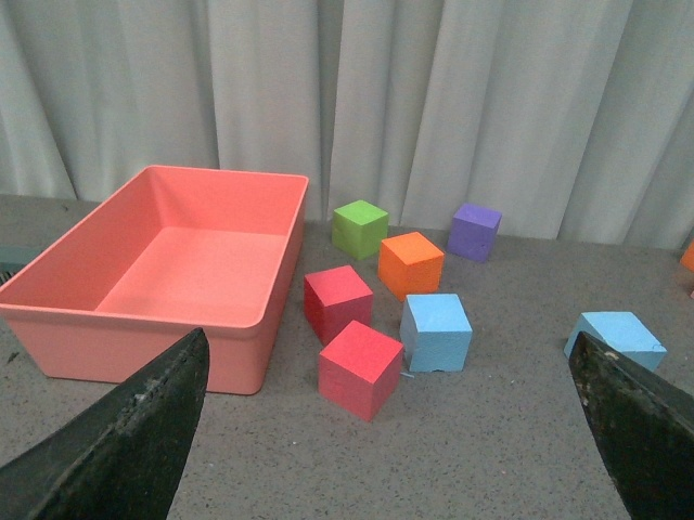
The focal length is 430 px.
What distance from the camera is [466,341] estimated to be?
0.443 metres

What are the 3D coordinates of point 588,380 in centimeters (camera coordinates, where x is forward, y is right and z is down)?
(9.3, 5.2, 2.5)

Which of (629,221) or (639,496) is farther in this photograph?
(629,221)

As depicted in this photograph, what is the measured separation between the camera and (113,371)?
1.353 ft

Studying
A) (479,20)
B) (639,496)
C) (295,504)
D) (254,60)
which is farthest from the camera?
(254,60)

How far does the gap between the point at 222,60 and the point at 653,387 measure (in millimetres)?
669

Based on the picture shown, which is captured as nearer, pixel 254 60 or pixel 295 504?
pixel 295 504

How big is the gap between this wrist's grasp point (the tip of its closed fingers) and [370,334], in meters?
0.325

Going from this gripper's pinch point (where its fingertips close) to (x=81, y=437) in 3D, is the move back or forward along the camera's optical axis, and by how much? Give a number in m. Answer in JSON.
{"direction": "back", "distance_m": 0.037}

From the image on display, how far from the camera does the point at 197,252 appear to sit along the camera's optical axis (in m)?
0.631

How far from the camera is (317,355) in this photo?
0.475m

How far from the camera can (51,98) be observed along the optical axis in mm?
682

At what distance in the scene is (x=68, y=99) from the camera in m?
0.680

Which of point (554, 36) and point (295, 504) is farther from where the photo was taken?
point (554, 36)

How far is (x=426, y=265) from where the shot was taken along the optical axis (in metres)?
0.547

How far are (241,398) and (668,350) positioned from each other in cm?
49.8

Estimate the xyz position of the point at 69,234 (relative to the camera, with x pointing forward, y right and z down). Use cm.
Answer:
(46.3, -29.8, -3.4)

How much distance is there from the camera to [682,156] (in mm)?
651

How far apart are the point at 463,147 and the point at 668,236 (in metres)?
0.390

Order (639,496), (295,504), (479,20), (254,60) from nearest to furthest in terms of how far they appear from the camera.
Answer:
(639,496) < (295,504) < (479,20) < (254,60)

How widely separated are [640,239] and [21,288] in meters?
0.869

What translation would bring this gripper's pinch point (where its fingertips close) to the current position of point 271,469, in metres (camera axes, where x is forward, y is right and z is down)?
(0.261, -0.073, 0.153)

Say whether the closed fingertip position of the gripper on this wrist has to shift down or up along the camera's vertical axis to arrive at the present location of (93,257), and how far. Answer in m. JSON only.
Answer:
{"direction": "up", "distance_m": 0.029}

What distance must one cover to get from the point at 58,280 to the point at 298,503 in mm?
331

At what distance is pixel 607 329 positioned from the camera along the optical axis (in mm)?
443

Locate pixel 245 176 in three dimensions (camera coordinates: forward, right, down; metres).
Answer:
(0.636, -0.148, -0.133)

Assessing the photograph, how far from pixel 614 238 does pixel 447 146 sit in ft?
1.070
